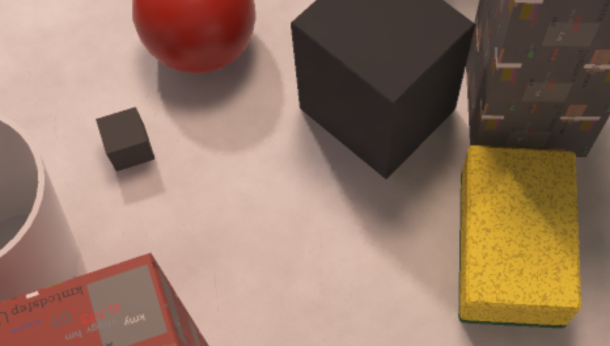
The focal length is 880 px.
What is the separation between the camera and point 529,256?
1.598 ft

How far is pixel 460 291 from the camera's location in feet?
1.692

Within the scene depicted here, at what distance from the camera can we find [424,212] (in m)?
0.543

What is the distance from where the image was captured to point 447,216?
1.777 ft

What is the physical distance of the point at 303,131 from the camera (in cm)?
57.1

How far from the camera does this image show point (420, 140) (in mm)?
556

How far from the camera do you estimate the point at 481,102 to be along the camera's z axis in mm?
514
